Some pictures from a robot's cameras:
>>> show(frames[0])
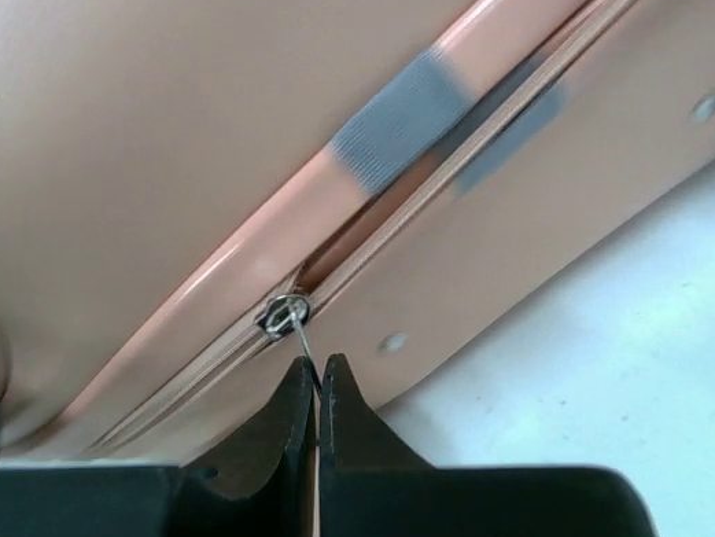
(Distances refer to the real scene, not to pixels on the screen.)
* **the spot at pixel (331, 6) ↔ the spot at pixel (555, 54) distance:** 6 cm
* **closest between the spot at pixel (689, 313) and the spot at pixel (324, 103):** The spot at pixel (324, 103)
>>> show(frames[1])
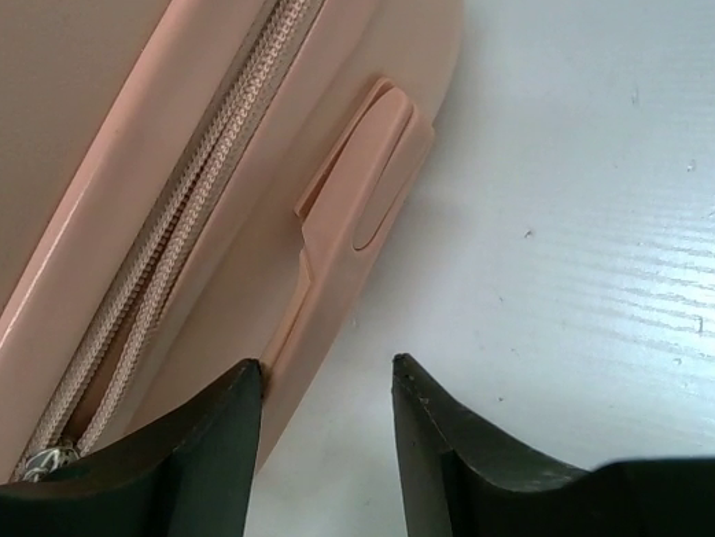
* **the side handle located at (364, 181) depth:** 14 cm
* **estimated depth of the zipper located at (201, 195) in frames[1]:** 11 cm
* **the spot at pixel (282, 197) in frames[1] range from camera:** 13 cm
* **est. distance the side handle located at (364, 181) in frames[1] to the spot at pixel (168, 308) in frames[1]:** 6 cm
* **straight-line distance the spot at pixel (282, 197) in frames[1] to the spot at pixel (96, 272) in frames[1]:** 5 cm
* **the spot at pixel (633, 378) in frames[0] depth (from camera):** 18 cm
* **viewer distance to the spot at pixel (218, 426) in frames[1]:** 9 cm
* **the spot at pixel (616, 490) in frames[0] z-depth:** 3 cm
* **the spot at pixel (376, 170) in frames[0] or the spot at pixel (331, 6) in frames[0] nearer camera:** The spot at pixel (331, 6) in frames[0]
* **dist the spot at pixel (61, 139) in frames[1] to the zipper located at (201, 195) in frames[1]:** 3 cm
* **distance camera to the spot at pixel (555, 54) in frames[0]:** 14 cm
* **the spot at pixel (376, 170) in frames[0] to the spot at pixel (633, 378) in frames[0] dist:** 12 cm
